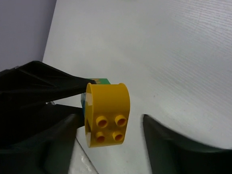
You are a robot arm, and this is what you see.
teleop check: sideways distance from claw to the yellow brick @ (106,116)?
0.2 cm to the left.
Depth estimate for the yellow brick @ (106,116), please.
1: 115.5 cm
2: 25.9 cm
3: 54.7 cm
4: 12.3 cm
4: 12.3 cm
